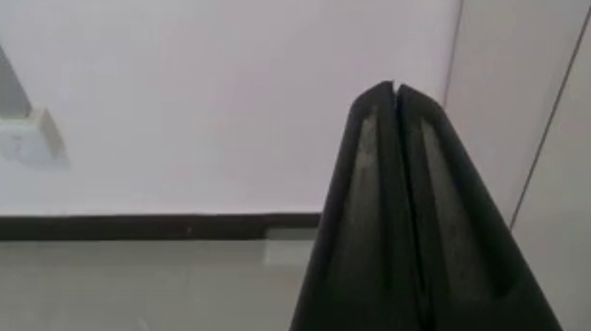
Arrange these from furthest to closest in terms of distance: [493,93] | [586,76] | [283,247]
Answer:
[283,247]
[493,93]
[586,76]

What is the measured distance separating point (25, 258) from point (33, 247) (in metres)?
0.022

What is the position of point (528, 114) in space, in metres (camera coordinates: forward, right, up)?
(0.475, 0.180, 0.040)

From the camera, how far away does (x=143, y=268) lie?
1066 mm

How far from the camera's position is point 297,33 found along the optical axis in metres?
0.753

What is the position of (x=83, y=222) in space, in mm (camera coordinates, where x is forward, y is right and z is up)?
(1054, -340, -90)

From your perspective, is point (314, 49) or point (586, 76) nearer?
point (586, 76)

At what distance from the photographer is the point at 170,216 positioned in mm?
1039

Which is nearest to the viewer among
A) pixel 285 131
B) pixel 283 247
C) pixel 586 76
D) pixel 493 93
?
pixel 586 76

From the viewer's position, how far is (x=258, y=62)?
2.594ft

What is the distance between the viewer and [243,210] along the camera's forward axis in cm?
102.9

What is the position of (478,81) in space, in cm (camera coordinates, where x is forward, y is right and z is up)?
(63.2, 18.8, 8.6)

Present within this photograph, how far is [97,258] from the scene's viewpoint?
1078 mm

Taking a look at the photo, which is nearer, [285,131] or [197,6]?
[197,6]

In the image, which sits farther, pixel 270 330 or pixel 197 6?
pixel 270 330

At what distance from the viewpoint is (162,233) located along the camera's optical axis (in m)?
1.074

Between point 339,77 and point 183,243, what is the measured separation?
0.447 m

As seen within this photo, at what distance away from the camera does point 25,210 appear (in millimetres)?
1043

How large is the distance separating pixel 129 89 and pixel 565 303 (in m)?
0.587

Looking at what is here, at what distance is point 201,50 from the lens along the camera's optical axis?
780 millimetres

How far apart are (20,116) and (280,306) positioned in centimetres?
47.0

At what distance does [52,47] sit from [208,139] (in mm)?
237

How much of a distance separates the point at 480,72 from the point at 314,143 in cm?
32.8
